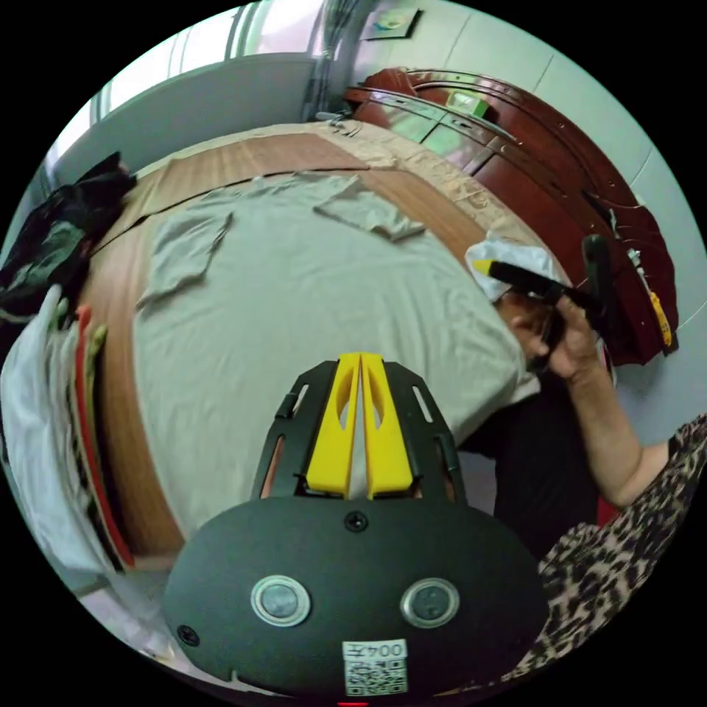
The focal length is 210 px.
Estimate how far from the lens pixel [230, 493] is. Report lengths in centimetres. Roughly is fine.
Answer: 20 centimetres
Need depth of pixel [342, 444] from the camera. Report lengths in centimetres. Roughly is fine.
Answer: 7 centimetres
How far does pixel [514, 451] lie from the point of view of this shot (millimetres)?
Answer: 322 millimetres
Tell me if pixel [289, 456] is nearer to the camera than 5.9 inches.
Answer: yes
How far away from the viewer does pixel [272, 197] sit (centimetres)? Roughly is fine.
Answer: 41 centimetres
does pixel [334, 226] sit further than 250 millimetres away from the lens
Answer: yes
